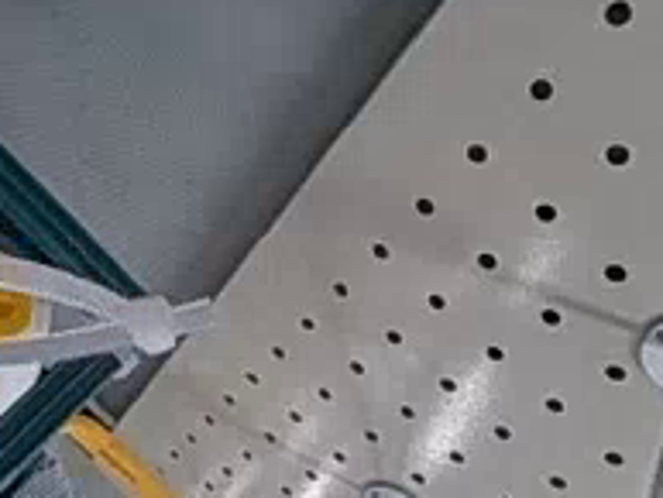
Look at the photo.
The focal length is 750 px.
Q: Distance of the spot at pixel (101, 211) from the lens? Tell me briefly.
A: Close to 16.1 inches.
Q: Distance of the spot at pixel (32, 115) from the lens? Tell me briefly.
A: Close to 15.5 inches.
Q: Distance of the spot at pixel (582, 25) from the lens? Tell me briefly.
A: Close to 8.7 inches.
